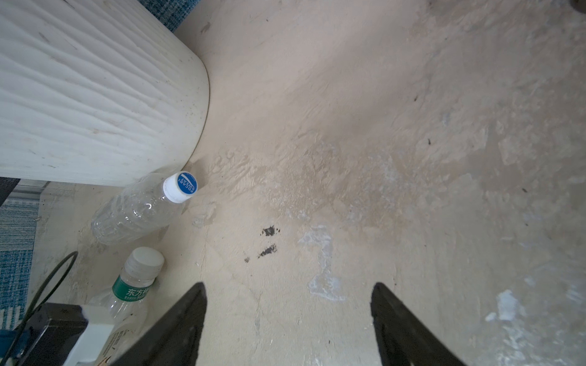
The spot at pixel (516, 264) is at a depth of 5 inches.
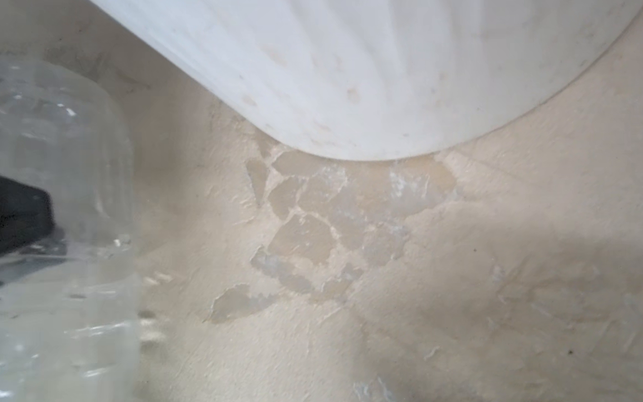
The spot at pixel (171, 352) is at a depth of 7 inches.
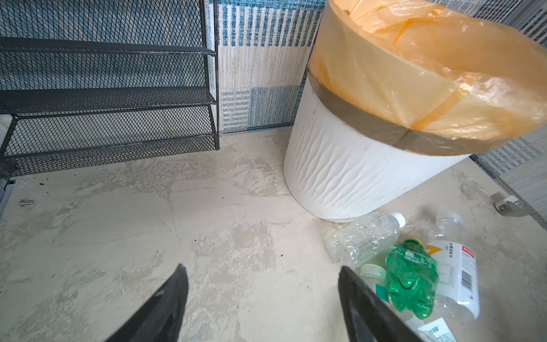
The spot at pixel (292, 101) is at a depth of 20 inches.
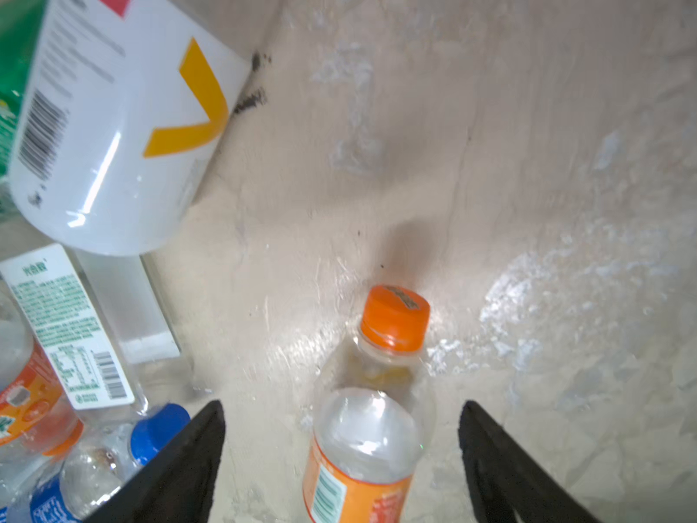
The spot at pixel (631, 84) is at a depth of 5 inches.
